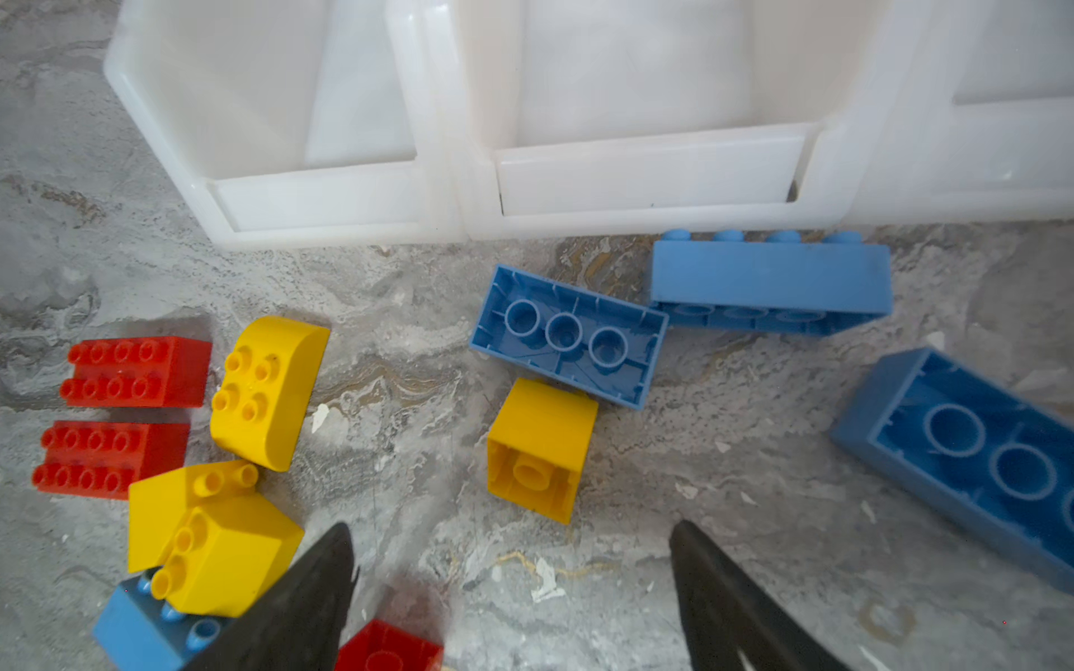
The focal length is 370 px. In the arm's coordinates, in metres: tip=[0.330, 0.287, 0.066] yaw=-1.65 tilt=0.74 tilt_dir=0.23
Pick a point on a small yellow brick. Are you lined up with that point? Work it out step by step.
Small yellow brick: at (540, 450)
Where the gripper would land if it went straight down: (538, 507)
Error right in the picture: about 0.004 m
Error up in the picture: about 0.019 m
Picture right, in the arm's axes = (cos(yaw), sin(yaw)) = (cos(-1.65), sin(-1.65)) = (-0.079, -0.997)
Picture up, in the arm's axes = (-sin(yaw), cos(yaw)) = (0.997, -0.079)
Move = error right * picture right + error up * picture up = 0.004 * (-0.079, -0.997) + 0.019 * (0.997, -0.079) = (0.019, -0.005) m
Goal = tip + move = (0.330, 0.287) + (0.019, -0.005) = (0.349, 0.282) m
Distance to move = sqrt(0.019^2 + (-0.005)^2) = 0.01965 m
Lined up (within 0.02 m)? 0.01965 < 0.02, so yes
